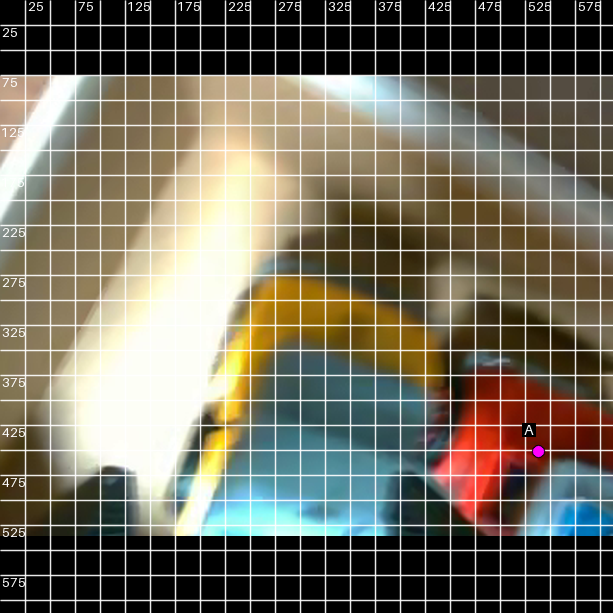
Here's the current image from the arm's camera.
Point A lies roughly 86 millimeters from the fingertips.
